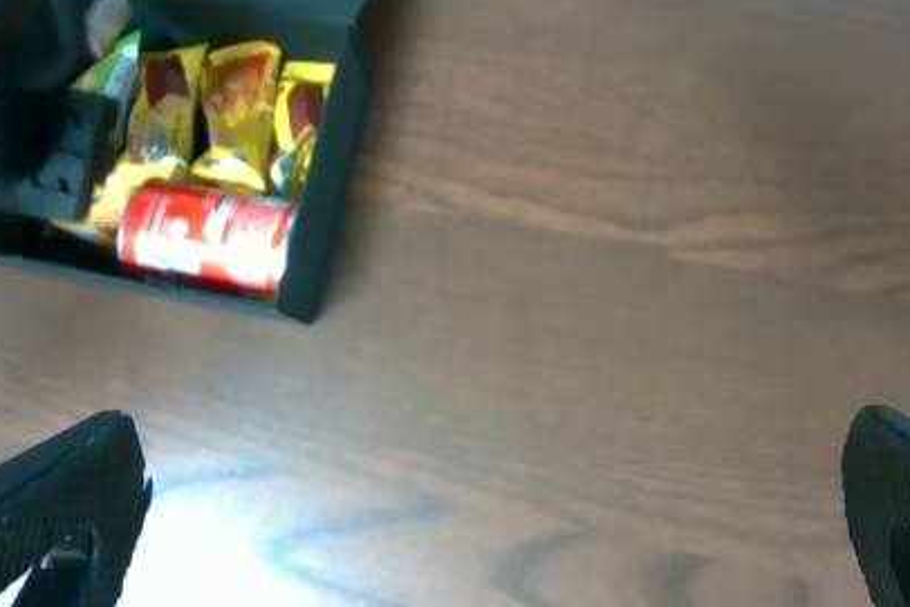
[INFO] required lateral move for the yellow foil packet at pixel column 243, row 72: left
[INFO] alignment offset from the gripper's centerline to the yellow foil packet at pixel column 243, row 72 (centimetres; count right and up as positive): -16.2, -5.3
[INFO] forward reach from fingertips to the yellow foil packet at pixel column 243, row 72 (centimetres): 40.3
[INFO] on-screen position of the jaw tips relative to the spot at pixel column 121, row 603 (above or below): above
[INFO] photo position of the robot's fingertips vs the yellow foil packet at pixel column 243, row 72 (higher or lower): lower
